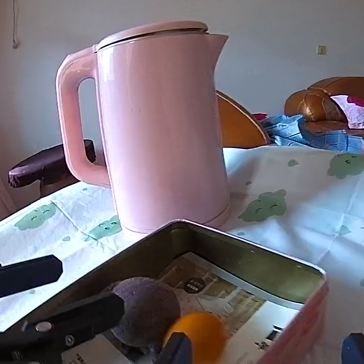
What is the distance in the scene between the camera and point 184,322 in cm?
17.9

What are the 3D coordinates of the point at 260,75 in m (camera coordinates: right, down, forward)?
(0.608, -0.932, 2.523)

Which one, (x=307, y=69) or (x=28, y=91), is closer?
(x=28, y=91)

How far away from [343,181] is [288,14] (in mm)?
2641

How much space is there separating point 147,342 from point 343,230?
0.23 m

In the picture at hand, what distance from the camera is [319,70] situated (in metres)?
2.59

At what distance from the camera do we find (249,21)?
7.757 ft

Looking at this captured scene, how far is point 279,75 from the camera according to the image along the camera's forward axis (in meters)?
2.55

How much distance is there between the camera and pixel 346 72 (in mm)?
2639

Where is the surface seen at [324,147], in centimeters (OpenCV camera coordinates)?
(65.5, -18.3, 137.3)

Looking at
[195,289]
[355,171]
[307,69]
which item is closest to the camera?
[195,289]

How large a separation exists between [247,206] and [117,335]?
243 mm

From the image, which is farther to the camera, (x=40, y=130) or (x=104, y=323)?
(x=40, y=130)

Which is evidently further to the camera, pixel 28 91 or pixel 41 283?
pixel 28 91

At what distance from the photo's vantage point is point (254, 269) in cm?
23.2

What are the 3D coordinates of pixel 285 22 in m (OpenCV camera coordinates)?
(0.777, -1.442, 2.413)

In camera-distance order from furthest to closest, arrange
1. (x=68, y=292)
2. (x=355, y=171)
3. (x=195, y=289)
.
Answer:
(x=355, y=171)
(x=195, y=289)
(x=68, y=292)

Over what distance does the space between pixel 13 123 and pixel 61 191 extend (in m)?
2.10

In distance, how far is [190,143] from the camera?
12.51 inches

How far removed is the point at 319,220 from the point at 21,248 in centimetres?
37.4

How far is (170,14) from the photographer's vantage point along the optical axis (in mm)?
2239

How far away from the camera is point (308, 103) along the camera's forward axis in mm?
2331

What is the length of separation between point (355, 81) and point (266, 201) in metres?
2.70
